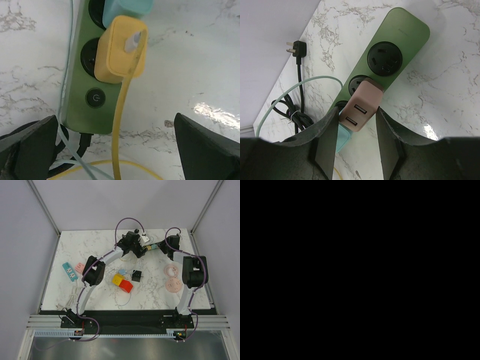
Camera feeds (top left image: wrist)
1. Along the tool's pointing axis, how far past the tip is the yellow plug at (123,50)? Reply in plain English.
The approach depth from the fingertips to the yellow plug at (123,50) is about 0.032 metres.
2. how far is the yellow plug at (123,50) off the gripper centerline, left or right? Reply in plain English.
I need to move sideways to line up with the yellow plug at (123,50), and the move is 0.005 metres to the right.
